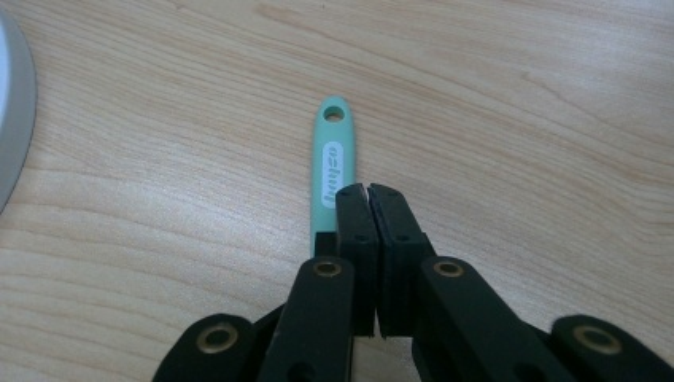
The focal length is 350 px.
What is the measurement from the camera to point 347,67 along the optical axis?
0.142 metres

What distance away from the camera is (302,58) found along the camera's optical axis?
0.144 m

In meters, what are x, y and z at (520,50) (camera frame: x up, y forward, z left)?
(0.059, 0.143, -0.077)

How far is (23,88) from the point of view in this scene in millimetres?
135

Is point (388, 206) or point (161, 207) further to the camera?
point (161, 207)

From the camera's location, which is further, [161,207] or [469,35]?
[469,35]

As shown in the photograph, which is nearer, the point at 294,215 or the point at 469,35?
the point at 294,215

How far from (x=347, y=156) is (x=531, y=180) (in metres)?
0.067

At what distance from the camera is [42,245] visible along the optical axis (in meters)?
0.119

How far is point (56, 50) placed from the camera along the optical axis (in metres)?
0.149

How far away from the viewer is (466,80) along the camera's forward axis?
0.139 metres

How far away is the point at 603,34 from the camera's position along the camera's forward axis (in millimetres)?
146

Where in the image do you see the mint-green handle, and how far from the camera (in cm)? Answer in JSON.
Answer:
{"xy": [333, 159], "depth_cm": 11.9}

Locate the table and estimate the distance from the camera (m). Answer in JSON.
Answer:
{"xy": [515, 120], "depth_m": 0.132}

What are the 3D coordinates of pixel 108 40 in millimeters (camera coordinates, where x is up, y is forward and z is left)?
(66, 150, 100)

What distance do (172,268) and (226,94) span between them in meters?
0.070

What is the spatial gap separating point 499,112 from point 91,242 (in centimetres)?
15.7

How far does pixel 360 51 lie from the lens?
0.475 ft

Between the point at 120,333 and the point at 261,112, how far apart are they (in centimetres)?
9.0
